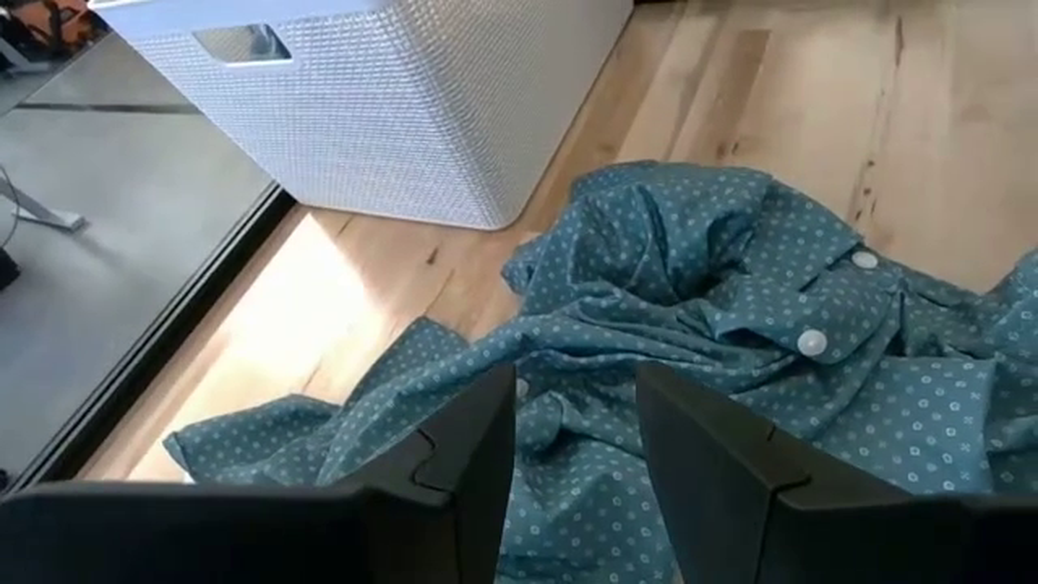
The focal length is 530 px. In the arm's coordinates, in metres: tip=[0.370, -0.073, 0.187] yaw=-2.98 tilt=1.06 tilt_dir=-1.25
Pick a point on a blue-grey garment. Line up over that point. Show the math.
Blue-grey garment: pixel (693, 265)
Going straight down, the gripper lands at: (643, 553)
Gap right in the picture: about 0.047 m
Gap up in the picture: about 0.136 m
Picture right, in the arm's axes = (cos(yaw), sin(yaw)) = (cos(-2.98), sin(-2.98)) = (-0.987, -0.161)
Picture up, in the arm's axes = (-sin(yaw), cos(yaw)) = (0.161, -0.987)
Move = gap right * picture right + gap up * picture up = 0.047 * (-0.987, -0.161) + 0.136 * (0.161, -0.987) = (-0.024, -0.142) m
New position = tip + move = (0.370, -0.073) + (-0.024, -0.142) = (0.346, -0.215) m
Length of the move = sqrt((-0.024)^2 + (-0.142)^2) = 0.144 m
Already lined up (within 0.02 m)? 0.144 >= 0.02, so no
